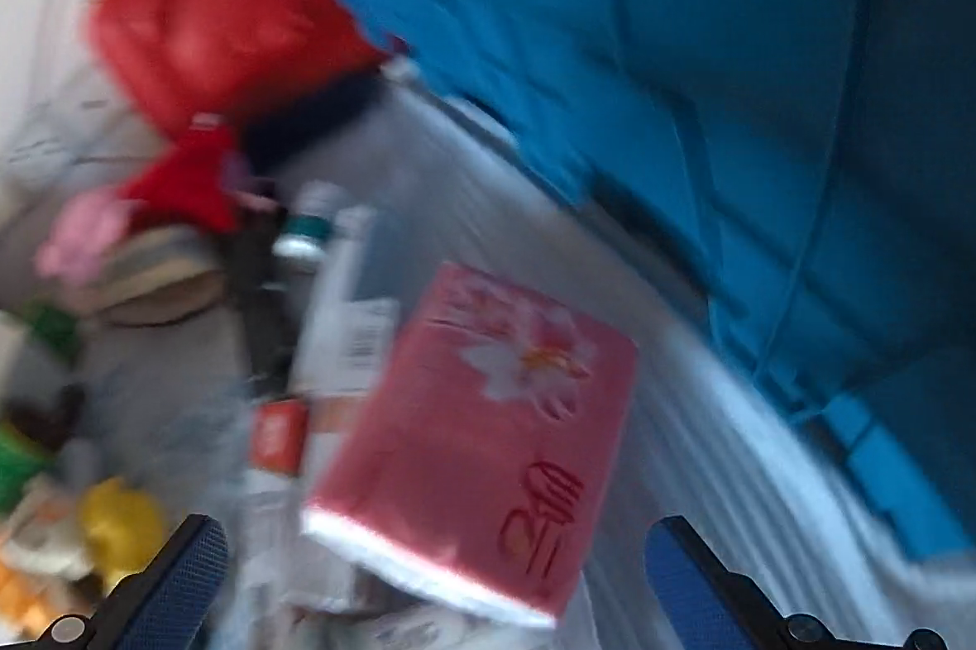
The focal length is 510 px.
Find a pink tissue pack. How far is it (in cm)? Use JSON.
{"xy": [467, 484], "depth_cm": 15.8}
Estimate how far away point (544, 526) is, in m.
0.157
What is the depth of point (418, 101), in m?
0.399
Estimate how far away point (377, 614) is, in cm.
20.7
